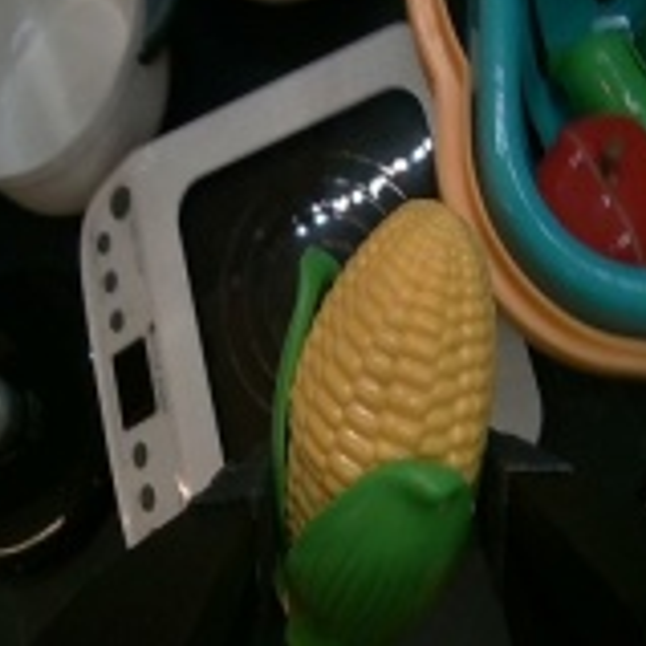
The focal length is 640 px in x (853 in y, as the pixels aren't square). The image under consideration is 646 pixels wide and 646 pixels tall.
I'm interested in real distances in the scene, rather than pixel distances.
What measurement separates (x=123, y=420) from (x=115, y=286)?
48 millimetres

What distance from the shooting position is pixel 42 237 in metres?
0.354

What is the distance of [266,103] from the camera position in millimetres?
302

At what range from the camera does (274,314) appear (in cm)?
28.4

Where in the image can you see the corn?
(379, 392)

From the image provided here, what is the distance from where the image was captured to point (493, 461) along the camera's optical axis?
0.121 m

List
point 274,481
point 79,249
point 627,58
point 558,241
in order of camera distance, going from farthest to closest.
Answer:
point 79,249 > point 627,58 > point 558,241 > point 274,481

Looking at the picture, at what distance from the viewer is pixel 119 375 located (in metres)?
0.299

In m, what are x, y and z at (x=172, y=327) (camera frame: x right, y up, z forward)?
(-0.067, -0.002, 0.290)

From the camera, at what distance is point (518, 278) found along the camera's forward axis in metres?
0.175

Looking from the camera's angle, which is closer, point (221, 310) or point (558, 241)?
point (558, 241)

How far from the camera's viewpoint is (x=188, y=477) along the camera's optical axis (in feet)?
0.901

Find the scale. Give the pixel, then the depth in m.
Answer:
(229, 217), 0.297 m

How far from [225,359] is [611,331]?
0.548 feet

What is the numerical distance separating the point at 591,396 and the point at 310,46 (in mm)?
191

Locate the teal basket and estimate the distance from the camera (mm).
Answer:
(509, 180), 175 mm

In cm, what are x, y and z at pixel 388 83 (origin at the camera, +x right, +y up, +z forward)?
(2.9, 7.9, 29.0)

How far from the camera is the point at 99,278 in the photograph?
31.1cm

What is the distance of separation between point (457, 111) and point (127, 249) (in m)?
0.178
